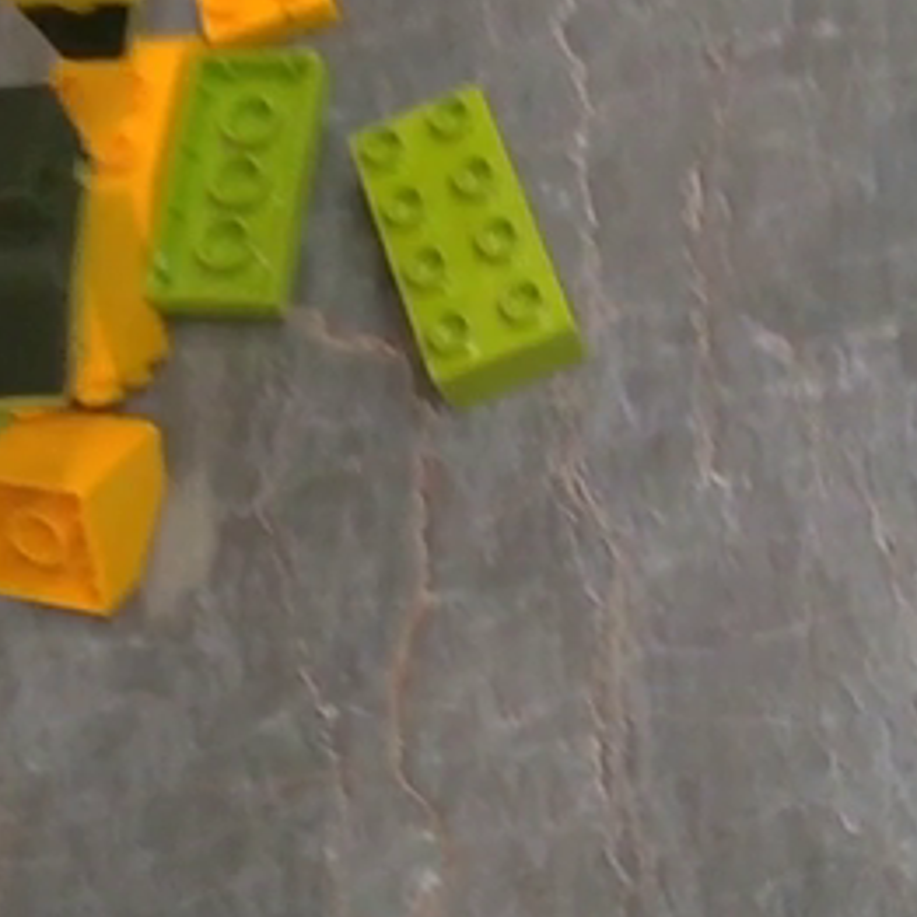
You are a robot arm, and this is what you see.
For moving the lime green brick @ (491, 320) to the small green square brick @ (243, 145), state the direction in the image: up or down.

up

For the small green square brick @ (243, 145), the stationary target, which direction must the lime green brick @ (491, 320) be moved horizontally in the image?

left

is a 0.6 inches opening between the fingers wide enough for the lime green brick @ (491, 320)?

no

